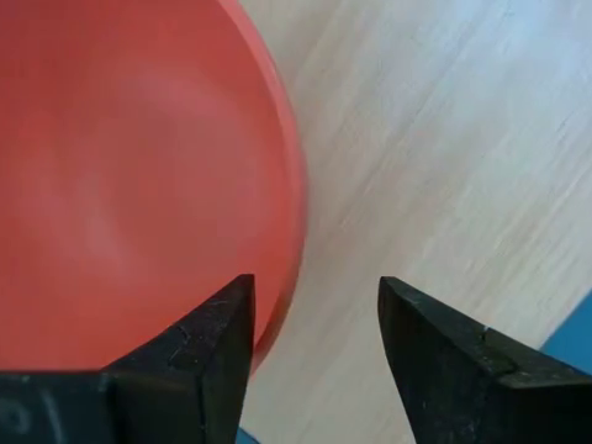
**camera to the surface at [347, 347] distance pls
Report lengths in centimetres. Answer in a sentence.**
From the lens, the surface at [347, 347] is about 17.5 centimetres away.

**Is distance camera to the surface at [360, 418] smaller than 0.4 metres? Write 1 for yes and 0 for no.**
1

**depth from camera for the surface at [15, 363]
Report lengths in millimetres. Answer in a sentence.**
The camera sees the surface at [15, 363] at a depth of 140 millimetres.

